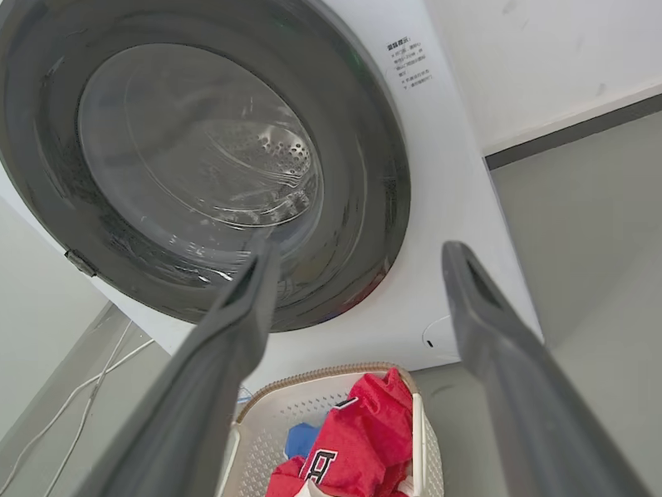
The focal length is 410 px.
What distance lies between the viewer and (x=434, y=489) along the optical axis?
0.494 meters

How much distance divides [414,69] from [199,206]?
357mm

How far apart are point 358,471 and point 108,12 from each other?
56.3 cm

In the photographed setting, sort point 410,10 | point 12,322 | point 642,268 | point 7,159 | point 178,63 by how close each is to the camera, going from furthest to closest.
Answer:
point 12,322
point 642,268
point 7,159
point 178,63
point 410,10

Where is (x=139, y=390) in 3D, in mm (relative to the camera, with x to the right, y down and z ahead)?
(-509, 376, 1128)

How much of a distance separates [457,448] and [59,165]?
653 mm

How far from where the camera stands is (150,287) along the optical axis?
605 mm

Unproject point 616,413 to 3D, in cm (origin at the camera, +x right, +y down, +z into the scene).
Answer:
(37.5, 21.8, 52.1)

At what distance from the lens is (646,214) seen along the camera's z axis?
71.9cm

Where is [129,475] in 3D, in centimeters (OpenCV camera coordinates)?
(-2.9, 3.3, 6.1)

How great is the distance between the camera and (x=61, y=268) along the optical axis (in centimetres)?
135.7

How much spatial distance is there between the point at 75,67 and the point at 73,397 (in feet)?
3.791

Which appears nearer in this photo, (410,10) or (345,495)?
(410,10)

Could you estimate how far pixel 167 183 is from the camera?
568 millimetres

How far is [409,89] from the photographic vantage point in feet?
1.297

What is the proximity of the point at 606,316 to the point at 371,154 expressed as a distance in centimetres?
49.4

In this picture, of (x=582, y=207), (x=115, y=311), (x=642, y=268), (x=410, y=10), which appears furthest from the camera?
(x=115, y=311)

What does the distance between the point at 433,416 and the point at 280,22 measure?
0.589 meters

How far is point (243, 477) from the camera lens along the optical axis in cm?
60.8

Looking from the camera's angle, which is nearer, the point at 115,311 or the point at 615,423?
the point at 615,423

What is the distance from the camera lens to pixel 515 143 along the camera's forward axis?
1003mm

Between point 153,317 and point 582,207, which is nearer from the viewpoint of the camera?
point 153,317

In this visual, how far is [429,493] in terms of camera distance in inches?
18.02
